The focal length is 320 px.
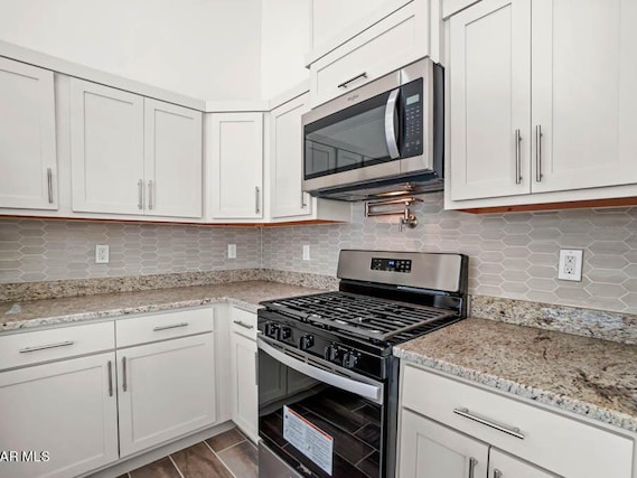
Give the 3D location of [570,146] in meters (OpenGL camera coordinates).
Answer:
(0.78, 0.29, -0.98)

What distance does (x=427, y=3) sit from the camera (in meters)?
1.26

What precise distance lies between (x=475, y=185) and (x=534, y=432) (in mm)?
799

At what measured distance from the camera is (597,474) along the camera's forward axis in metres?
0.72

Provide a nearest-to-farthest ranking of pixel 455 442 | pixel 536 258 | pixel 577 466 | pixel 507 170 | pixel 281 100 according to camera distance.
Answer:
1. pixel 577 466
2. pixel 455 442
3. pixel 507 170
4. pixel 536 258
5. pixel 281 100

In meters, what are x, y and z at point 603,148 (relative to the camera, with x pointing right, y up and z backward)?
(0.83, 0.26, -0.92)

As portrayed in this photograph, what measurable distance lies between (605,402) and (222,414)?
6.60ft

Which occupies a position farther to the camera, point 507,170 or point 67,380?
point 67,380

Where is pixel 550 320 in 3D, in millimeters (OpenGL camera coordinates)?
(924, -325, -1271)

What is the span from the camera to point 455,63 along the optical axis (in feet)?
4.10

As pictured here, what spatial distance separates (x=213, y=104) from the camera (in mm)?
2278

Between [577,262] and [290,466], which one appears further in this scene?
[290,466]

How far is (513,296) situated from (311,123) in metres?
1.30

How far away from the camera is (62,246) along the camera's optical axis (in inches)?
80.5

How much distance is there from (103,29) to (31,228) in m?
1.39

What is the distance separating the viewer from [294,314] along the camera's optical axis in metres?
1.46

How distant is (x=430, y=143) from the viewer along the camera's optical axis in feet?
4.09

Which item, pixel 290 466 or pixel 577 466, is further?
pixel 290 466

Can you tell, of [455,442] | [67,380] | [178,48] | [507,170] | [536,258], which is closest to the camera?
[455,442]

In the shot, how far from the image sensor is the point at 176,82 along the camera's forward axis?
2.54 m

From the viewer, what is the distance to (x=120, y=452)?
1.74 meters

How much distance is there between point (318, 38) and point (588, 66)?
4.23ft

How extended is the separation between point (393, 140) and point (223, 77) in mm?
2066
